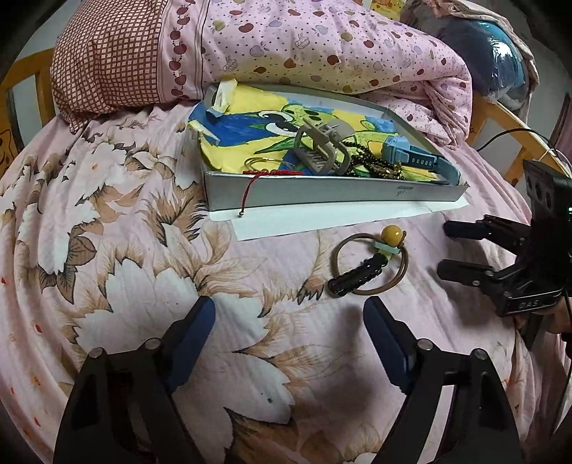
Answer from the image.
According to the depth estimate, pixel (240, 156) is 20.7 cm from the camera.
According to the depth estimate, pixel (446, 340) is 12.3 cm from the camera.
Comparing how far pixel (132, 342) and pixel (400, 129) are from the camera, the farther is pixel (400, 129).
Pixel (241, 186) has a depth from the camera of 14.7 cm.
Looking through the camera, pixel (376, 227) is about 18.3 cm away.
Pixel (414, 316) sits 13.3 cm from the camera.
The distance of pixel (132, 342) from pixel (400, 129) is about 48.6 cm.
